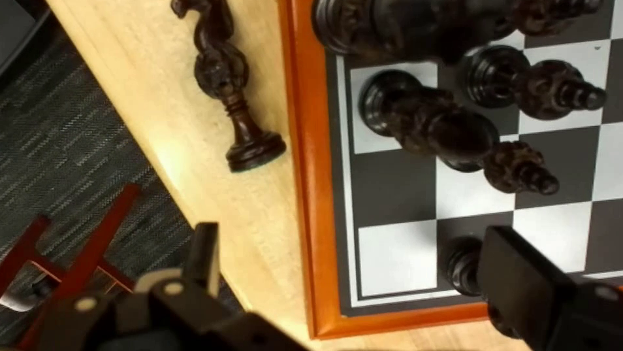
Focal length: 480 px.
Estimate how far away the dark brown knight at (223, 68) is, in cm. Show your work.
Physical size ≈ 2.4 cm
Edge pixels: (196, 79), (246, 60)
Apparent size = √((246 − 196)² + (79 − 60)²) = 53 px
Distance from the camera = focal length × physical size ÷ apparent size = 480 × 2.4 ÷ 53 = 21.7 cm
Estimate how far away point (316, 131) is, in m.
0.235
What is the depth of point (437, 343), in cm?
29.9
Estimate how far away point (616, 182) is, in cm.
24.4
